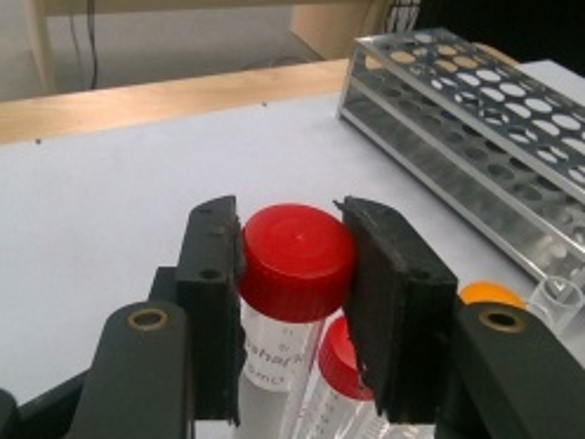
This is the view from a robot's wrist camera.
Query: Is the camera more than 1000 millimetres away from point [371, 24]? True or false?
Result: true
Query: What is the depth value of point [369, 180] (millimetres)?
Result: 409 millimetres
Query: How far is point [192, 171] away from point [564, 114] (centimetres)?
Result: 26.8 centimetres
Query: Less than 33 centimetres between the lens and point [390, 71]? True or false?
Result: false
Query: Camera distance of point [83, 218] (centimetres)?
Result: 32.4 centimetres
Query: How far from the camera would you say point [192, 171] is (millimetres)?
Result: 381 millimetres
